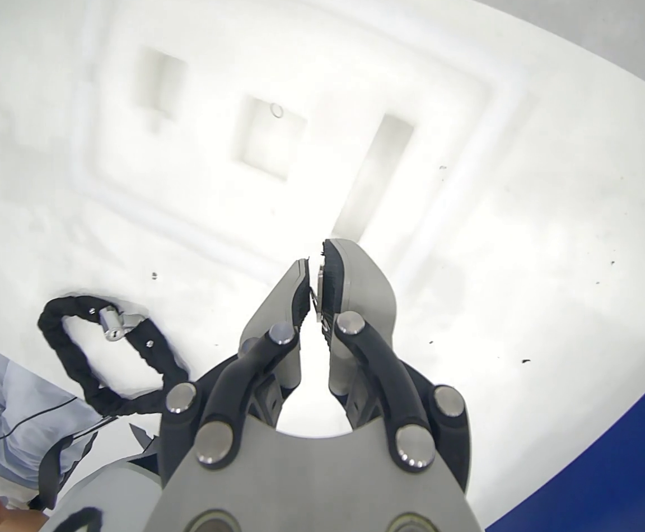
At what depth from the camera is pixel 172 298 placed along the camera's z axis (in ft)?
1.007

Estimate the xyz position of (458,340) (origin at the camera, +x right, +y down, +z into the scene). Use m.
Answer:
(0.134, 0.074, 0.264)

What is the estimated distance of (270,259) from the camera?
230 mm

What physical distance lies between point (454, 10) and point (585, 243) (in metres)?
0.206

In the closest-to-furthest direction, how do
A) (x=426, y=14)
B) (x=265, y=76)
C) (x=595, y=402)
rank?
(x=426, y=14), (x=265, y=76), (x=595, y=402)

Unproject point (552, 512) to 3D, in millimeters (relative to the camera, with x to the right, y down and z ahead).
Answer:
(288, 309, 297)

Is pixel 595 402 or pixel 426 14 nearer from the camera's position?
pixel 426 14

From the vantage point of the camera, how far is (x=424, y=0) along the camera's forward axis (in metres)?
0.150

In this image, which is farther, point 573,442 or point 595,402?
point 573,442

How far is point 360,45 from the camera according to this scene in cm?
16.5

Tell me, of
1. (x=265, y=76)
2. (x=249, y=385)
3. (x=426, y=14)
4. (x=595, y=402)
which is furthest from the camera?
(x=595, y=402)

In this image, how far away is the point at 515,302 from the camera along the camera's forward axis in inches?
9.40

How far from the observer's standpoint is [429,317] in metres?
0.261

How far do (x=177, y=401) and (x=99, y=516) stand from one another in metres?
0.583

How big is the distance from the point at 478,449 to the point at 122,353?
47.5cm

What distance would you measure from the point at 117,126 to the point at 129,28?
0.242ft

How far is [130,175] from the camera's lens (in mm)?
222

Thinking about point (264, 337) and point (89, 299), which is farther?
point (89, 299)

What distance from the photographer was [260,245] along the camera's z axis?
0.227 metres

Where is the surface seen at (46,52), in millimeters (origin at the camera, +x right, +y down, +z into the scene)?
(-274, -211, 227)

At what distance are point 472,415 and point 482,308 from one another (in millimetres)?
137

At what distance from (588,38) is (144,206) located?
0.369m

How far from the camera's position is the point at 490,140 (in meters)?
0.178
